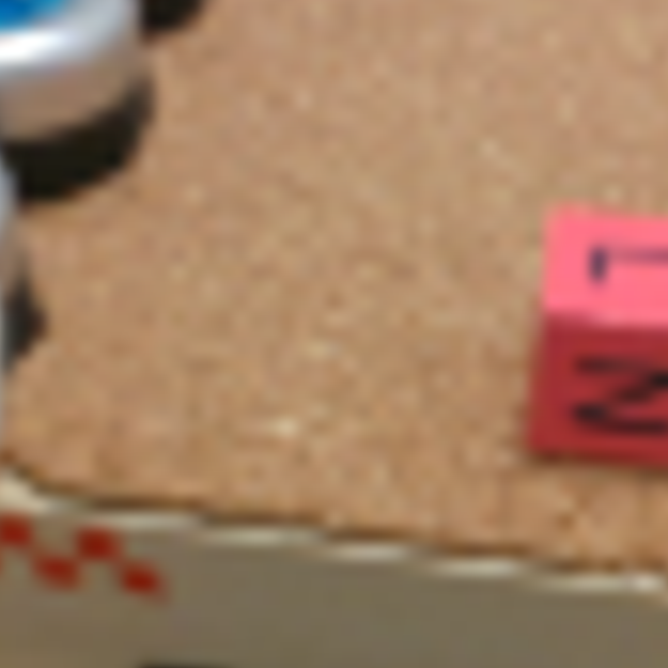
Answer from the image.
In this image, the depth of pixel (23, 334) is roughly 33.1 centimetres.
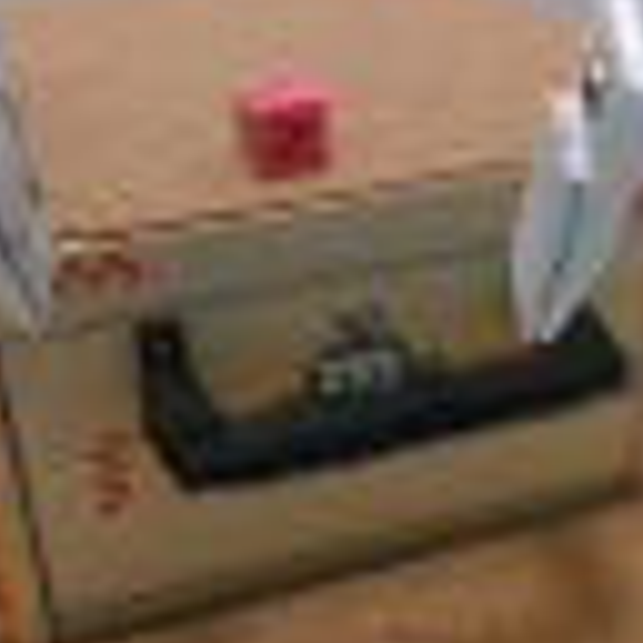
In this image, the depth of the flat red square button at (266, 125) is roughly 47.6 centimetres.
